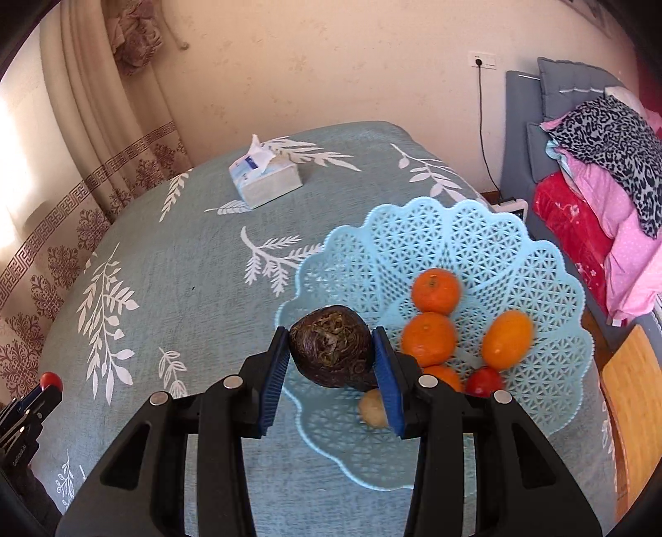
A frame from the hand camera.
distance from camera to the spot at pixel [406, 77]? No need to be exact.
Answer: Roughly 34 in from the viewpoint.
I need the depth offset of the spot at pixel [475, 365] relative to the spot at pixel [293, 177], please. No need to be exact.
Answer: My estimate is -8 in.
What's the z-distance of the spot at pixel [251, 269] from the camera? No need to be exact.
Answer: The depth is 11 in.
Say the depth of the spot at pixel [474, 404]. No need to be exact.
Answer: It's about 3 in away.
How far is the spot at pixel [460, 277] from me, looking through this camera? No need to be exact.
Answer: Looks like 8 in.
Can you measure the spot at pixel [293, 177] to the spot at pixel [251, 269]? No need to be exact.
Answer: Close to 7 in.
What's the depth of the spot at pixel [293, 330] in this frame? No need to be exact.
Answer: I'd estimate 5 in.
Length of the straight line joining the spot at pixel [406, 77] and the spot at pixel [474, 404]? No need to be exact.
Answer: 50 in
